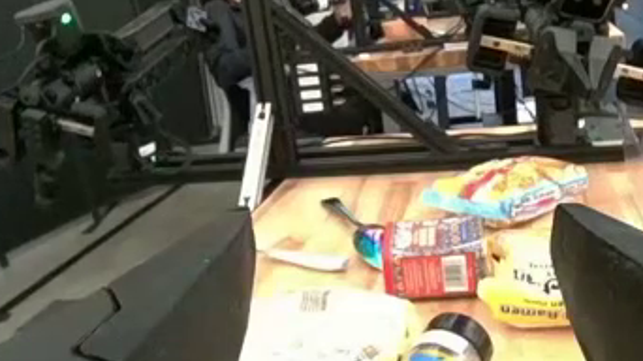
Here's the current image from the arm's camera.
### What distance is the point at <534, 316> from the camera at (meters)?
It's about 0.409 m away.

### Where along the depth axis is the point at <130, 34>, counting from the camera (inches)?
Depth: 27.3 in.

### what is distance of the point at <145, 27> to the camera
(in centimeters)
I'd estimate 70.8 cm.

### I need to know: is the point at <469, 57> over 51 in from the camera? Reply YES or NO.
NO

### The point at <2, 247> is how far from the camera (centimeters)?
Estimated at 300.9 cm.

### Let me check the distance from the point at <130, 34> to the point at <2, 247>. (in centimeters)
Around 269.4 cm, point to point.

